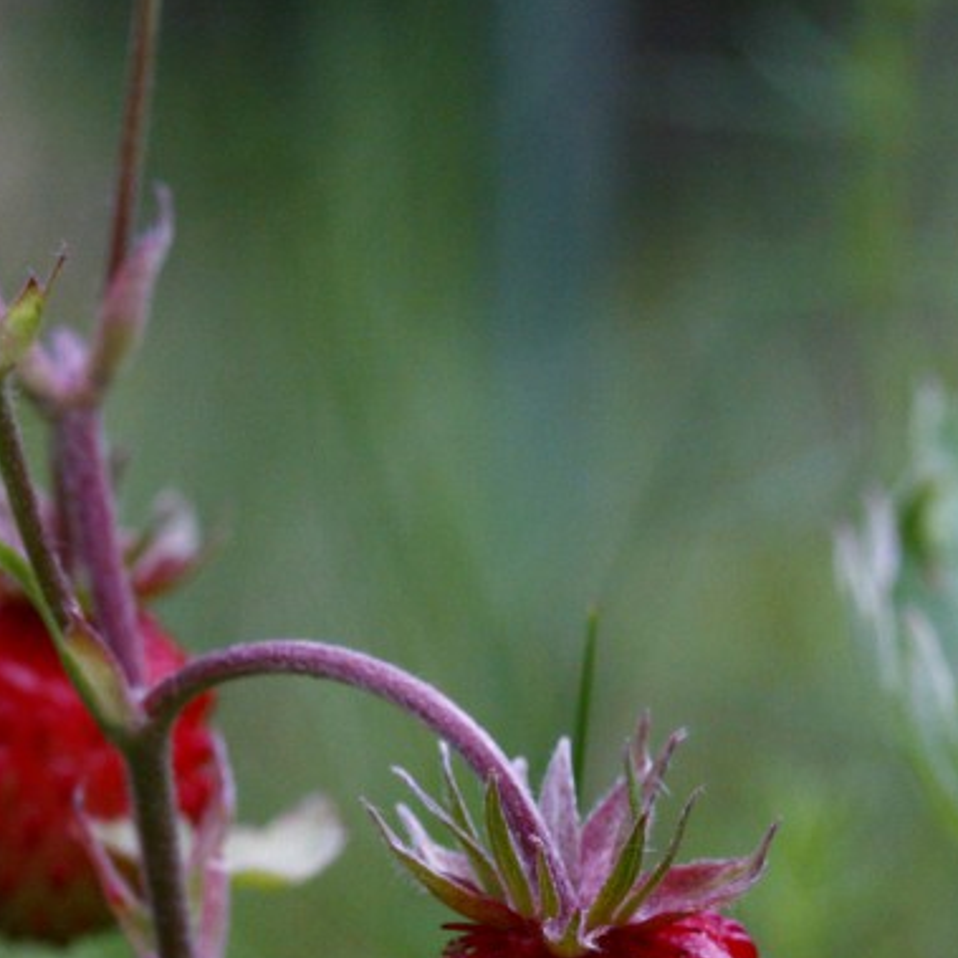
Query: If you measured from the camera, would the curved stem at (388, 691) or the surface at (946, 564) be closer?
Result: the curved stem at (388, 691)
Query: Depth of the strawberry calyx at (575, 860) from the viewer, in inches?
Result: 4.6 inches
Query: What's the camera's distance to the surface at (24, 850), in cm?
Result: 13.5 centimeters
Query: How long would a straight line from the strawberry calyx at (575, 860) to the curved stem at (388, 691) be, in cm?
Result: 0.9 centimeters
